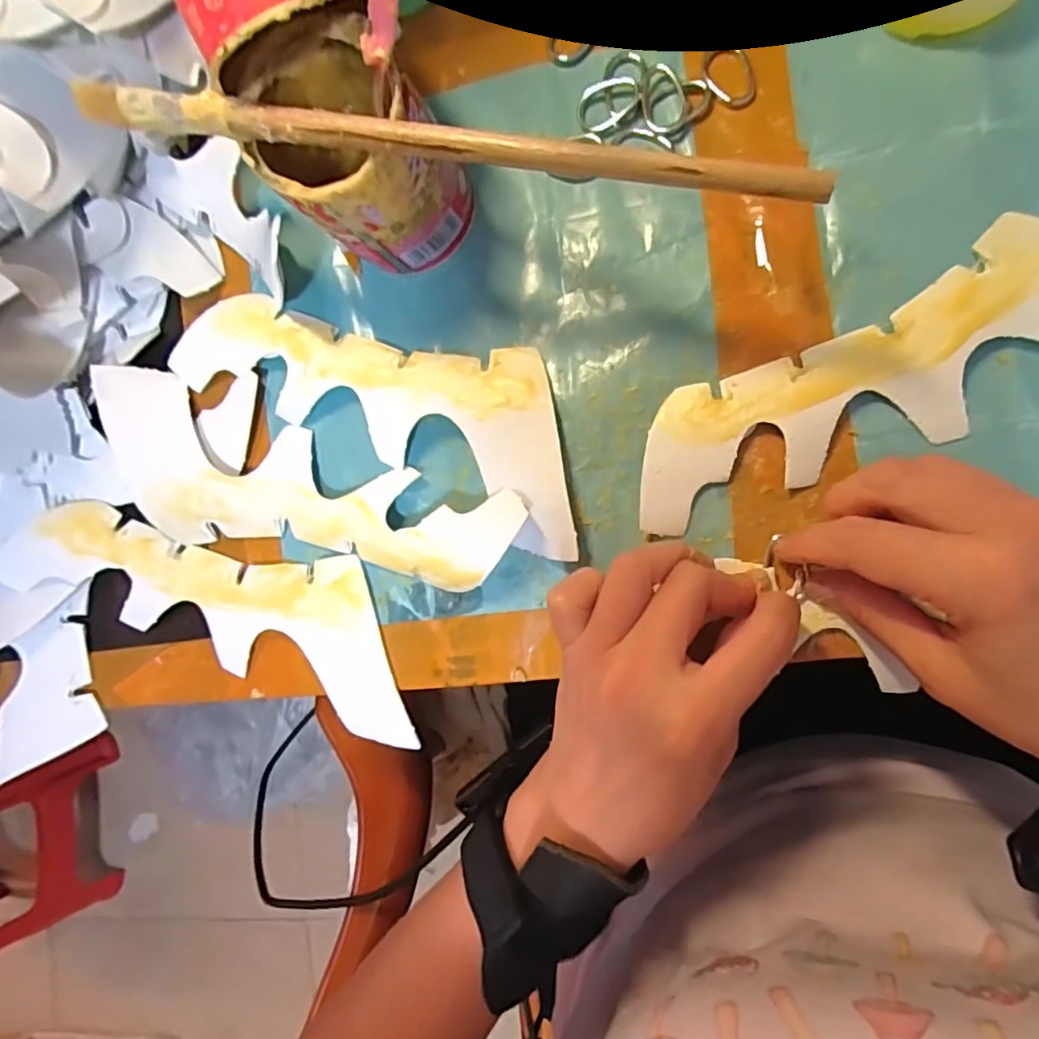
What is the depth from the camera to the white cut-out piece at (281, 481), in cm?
27.2
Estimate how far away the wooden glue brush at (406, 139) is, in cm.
18.7
